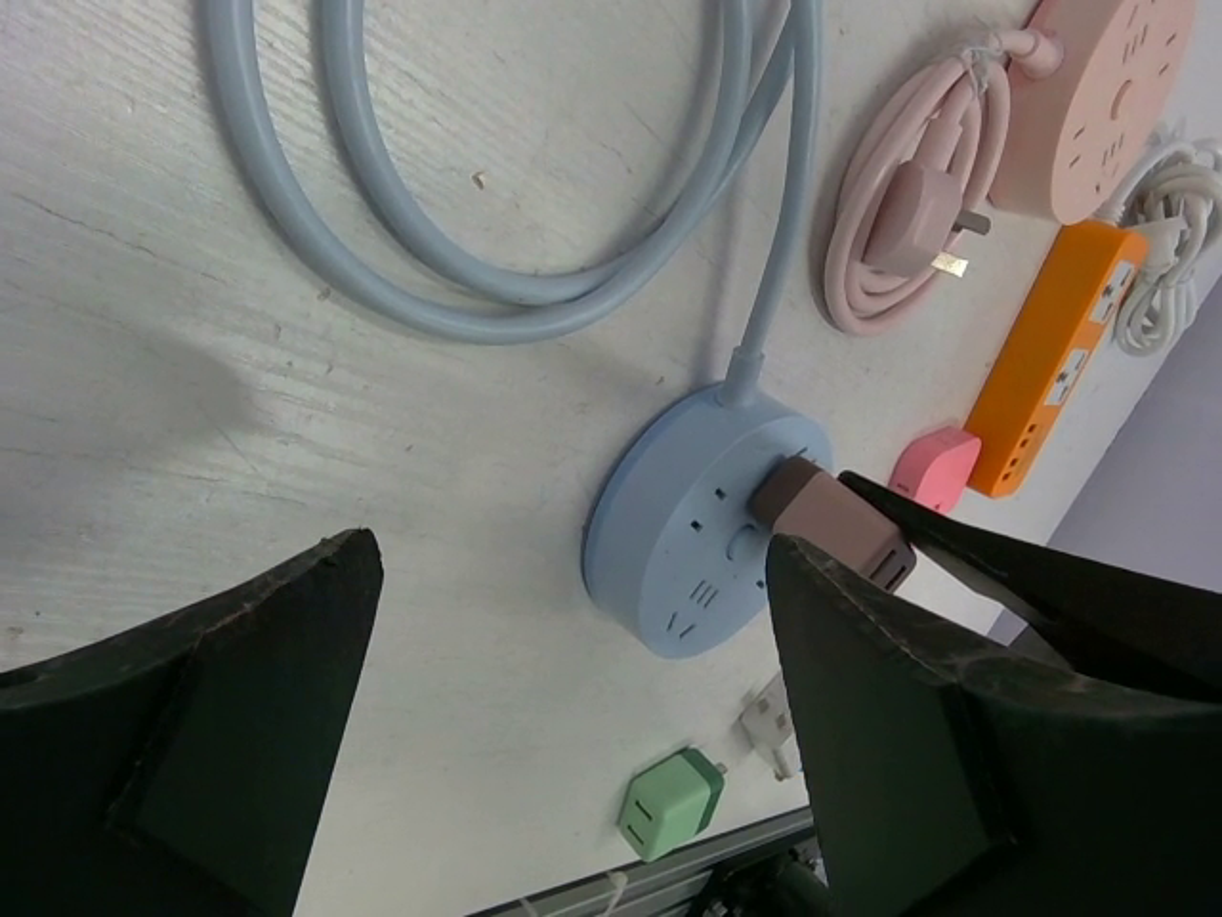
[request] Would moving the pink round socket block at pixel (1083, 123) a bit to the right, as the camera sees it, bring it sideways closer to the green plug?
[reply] No.
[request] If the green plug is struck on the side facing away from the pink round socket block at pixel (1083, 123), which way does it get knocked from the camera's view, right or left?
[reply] Right.
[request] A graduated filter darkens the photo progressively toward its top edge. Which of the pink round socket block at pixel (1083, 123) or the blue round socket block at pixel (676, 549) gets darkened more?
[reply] The pink round socket block.
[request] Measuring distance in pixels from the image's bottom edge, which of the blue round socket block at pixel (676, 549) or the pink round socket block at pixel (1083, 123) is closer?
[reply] The blue round socket block.
